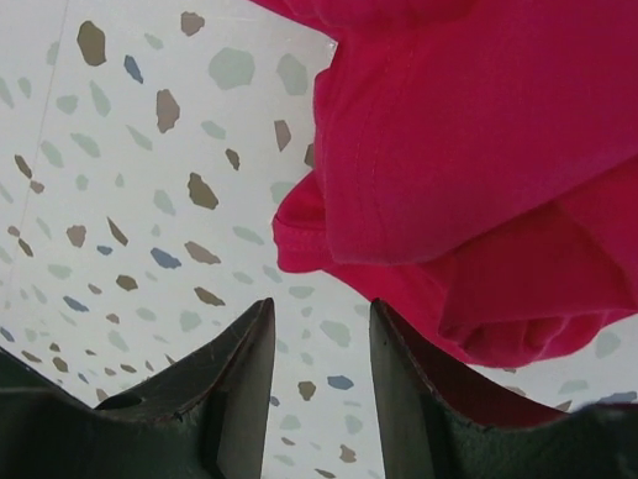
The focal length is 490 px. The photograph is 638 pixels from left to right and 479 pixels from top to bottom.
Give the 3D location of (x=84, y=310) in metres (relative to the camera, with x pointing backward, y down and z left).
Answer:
(-0.326, 0.048, 0.158)

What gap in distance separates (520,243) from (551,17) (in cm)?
5.5

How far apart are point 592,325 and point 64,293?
31.0 cm

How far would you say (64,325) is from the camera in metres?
0.347

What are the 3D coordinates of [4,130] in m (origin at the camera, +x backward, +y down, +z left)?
(-0.256, -0.057, 0.165)

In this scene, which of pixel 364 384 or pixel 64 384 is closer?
pixel 364 384

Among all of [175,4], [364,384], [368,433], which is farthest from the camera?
[368,433]

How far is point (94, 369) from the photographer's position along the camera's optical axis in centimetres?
36.8

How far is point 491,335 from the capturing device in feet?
0.445

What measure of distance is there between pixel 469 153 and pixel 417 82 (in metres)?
0.025

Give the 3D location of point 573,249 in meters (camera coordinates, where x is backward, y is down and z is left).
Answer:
(-0.126, 0.003, -0.067)

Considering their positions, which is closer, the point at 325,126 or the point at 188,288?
the point at 325,126

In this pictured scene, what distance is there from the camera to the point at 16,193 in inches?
11.09

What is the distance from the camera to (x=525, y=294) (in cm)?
12.9

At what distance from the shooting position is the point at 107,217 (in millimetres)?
267

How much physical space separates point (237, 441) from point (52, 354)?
35.5cm

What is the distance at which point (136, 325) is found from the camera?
0.316 meters

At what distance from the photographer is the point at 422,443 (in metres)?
0.069

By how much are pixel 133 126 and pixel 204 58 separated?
0.177 ft

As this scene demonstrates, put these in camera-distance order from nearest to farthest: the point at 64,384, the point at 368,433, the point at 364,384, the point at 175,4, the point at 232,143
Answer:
1. the point at 175,4
2. the point at 232,143
3. the point at 364,384
4. the point at 368,433
5. the point at 64,384

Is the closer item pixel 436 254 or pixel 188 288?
pixel 436 254

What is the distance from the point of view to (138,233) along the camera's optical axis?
0.266m
